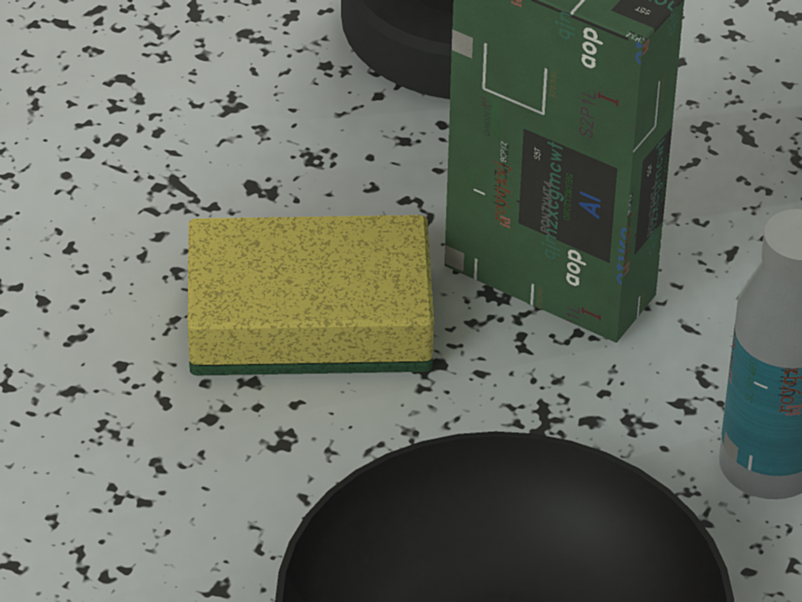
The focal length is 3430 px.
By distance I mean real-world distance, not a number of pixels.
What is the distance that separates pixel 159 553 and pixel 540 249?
0.224m

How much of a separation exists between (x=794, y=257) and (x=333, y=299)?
22.8 cm

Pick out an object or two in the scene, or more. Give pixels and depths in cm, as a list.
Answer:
- sponge (309,295): 151.3 cm

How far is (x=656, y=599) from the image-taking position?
1.414 meters

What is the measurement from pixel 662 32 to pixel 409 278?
6.81 inches

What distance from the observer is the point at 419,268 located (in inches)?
60.09

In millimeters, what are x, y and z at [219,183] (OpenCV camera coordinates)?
(-85, -55, 1611)

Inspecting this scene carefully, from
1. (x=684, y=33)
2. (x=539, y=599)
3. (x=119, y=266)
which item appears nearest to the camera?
(x=539, y=599)

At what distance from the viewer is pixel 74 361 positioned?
1527mm

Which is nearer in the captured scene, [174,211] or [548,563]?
[548,563]

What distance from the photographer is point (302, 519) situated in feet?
4.609

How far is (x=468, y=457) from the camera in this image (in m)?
1.442

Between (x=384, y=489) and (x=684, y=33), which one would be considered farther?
(x=684, y=33)

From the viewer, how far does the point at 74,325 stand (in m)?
1.543

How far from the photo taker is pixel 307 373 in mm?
1523

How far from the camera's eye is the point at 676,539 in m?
1.416

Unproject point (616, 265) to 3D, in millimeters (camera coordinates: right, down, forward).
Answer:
(95, -16, 1507)

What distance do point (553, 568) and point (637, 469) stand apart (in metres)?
0.055
